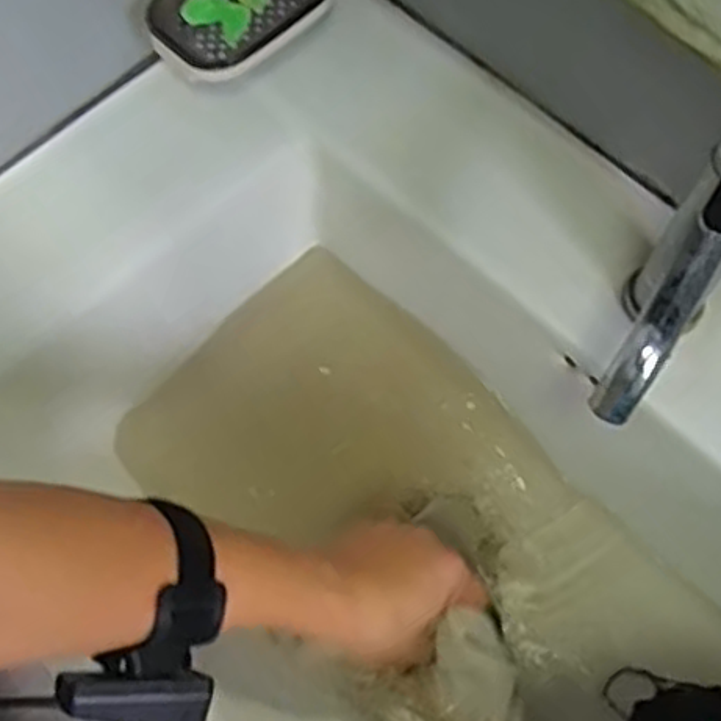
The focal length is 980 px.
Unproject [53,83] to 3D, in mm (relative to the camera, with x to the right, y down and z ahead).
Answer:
(-218, -196, 689)

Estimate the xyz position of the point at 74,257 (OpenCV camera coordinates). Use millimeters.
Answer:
(-193, -70, 655)

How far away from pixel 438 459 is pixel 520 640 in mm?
140

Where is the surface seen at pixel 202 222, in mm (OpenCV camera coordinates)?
(-114, -99, 699)

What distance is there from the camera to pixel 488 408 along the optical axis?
0.720m

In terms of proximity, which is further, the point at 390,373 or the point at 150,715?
the point at 390,373

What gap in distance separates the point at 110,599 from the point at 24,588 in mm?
41

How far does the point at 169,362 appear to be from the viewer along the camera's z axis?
2.423 feet

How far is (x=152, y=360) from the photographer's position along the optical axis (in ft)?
2.384

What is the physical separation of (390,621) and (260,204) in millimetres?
338

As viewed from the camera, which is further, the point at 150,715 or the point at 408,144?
the point at 408,144

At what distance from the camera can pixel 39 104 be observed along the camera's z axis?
690 millimetres

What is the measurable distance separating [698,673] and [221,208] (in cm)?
46.9

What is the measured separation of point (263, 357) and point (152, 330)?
0.083 metres

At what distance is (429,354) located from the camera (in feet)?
2.354

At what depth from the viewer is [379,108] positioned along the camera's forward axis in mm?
742

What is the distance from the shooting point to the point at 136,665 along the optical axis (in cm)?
45.8

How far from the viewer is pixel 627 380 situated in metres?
0.518

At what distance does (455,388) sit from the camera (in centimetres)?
72.0

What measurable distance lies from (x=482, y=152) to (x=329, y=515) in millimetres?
298

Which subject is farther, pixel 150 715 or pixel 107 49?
pixel 107 49
